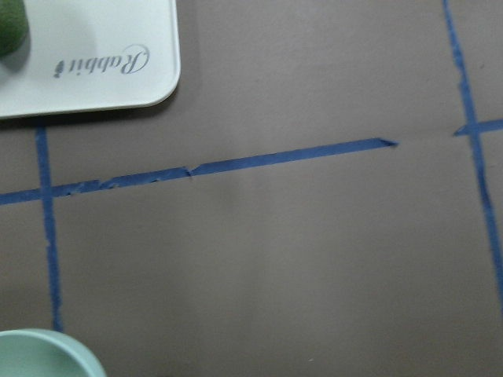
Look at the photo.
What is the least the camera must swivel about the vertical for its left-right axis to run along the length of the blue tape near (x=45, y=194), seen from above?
82 degrees
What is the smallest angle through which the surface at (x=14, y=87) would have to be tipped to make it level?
3 degrees
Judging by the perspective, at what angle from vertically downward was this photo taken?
5 degrees
